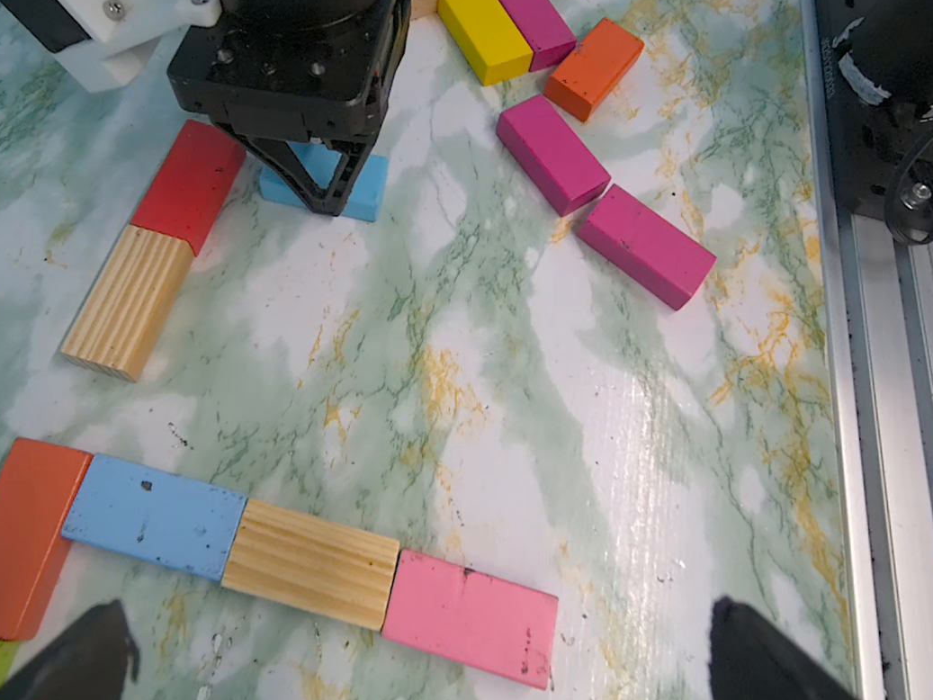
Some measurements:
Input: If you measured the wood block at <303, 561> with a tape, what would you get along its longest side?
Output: 5.9 cm
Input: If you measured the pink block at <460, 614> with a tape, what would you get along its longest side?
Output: 5.9 cm
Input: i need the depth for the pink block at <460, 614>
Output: 21.6 cm
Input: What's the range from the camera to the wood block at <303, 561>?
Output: 21.9 cm
